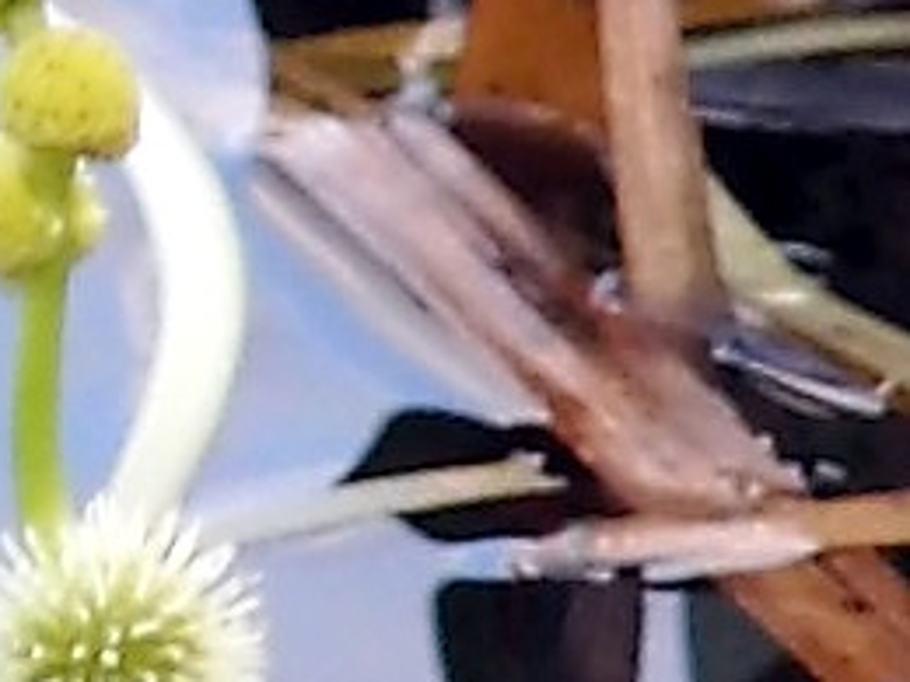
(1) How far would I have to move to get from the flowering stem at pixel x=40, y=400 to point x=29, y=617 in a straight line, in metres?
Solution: They're about 0.013 metres apart.
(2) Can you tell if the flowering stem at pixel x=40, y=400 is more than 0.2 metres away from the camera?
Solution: Yes.
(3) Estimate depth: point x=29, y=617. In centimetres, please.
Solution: Approximately 31.2 centimetres.
